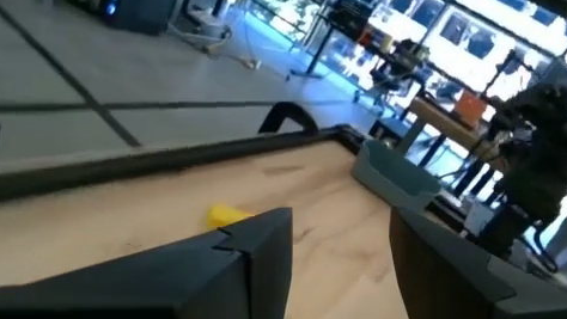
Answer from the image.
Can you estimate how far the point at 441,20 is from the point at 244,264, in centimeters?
approximately 454.5 cm
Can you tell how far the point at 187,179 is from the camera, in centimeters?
approximately 44.3 cm
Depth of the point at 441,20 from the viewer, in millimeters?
approximately 4012 mm
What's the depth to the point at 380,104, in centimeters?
approximately 444.7 cm
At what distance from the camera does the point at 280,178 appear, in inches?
approximately 21.7 in
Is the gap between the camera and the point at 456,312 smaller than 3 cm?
no
